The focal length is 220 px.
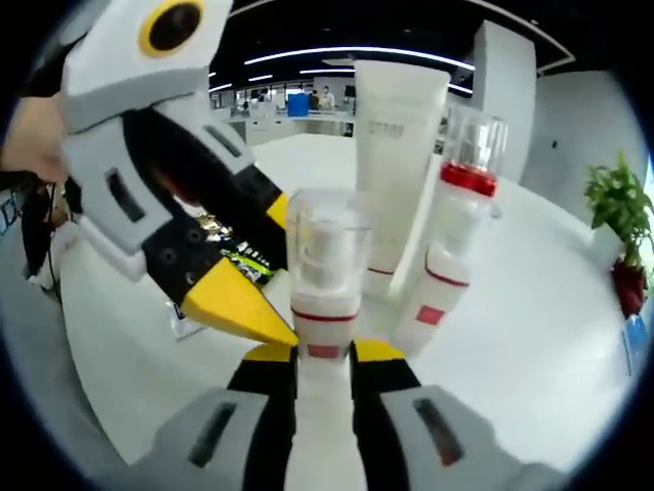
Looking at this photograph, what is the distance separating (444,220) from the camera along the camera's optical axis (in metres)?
0.10

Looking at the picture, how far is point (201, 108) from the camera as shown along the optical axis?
83mm

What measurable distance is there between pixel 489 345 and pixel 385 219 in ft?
0.50

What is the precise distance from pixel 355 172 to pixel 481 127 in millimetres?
410

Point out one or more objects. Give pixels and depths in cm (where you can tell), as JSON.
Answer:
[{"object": "white tube", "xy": [396, 143], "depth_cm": 11.5}, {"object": "red-collared pump bottle", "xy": [458, 220], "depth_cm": 8.7}, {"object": "small clear-capped bottle", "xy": [325, 297]}, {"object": "green-and-black packet", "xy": [237, 260]}]

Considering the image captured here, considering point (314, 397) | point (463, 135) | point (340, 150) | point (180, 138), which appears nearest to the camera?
point (180, 138)

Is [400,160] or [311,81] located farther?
[311,81]

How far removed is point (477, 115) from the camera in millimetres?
84

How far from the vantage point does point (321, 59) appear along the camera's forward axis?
386.1cm

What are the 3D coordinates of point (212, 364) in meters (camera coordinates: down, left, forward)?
(0.090, 0.084, 0.126)

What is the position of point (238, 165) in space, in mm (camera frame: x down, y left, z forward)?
(-37, 40, 90)

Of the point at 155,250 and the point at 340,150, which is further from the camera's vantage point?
the point at 340,150

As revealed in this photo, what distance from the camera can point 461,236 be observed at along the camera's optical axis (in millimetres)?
87

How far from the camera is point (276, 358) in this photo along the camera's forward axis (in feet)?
0.28

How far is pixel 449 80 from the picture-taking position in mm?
85

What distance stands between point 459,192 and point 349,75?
5916mm

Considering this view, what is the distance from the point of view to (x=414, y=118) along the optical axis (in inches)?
4.08

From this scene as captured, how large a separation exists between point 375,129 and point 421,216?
0.24m
